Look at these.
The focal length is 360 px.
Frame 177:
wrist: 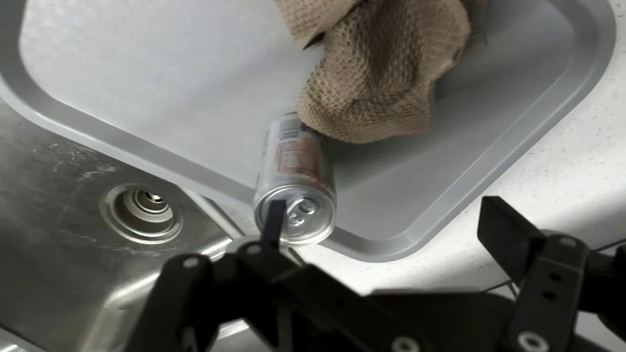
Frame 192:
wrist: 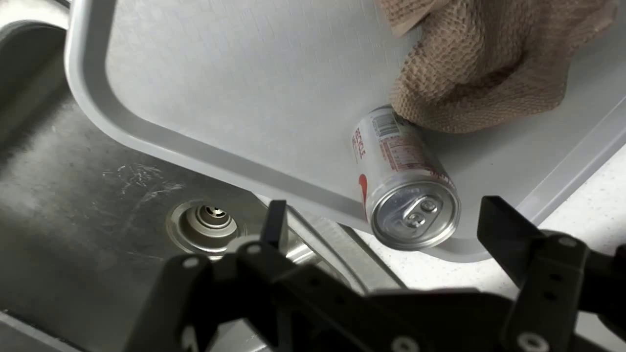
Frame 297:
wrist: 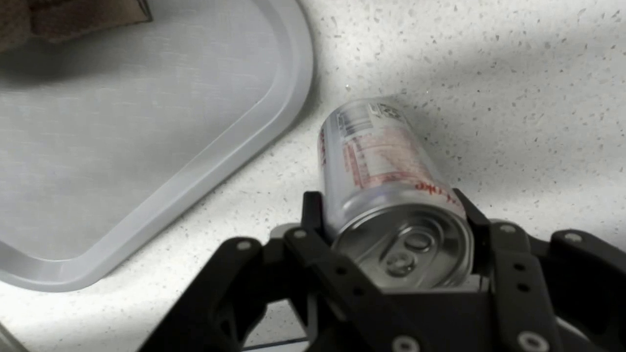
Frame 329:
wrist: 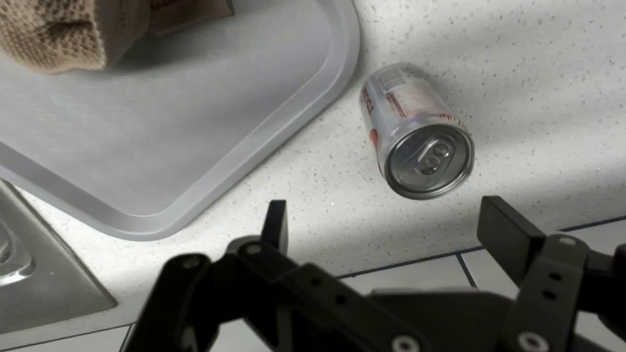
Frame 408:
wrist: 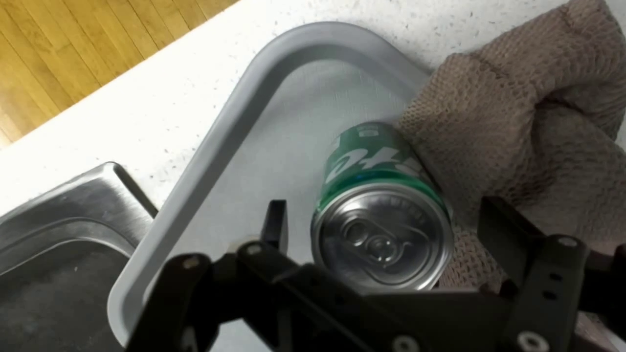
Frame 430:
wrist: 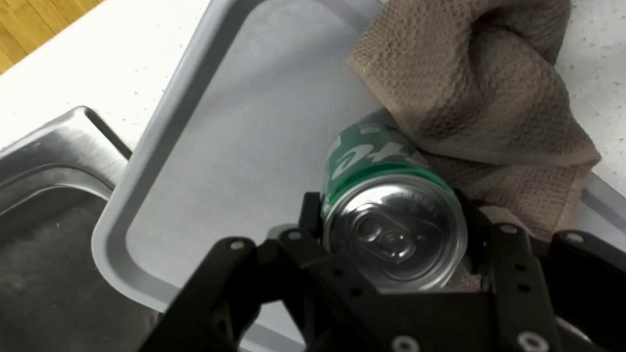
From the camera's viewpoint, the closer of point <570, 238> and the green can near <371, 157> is point <570, 238>.
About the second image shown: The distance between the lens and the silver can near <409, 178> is 0.203m.
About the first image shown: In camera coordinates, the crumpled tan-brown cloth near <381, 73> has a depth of 0.248m.
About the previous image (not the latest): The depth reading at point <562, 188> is 0.171m.
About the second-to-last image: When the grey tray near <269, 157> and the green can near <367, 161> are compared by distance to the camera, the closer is the green can.
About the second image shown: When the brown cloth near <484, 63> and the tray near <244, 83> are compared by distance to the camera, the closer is the brown cloth.
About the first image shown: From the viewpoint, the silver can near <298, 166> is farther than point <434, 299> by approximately 0.140m.
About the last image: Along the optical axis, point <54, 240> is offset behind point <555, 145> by 0.270m.
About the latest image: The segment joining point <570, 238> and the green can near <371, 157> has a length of 0.075m.
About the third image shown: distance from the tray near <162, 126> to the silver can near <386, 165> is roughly 0.156m
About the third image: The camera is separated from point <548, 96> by 0.227m.
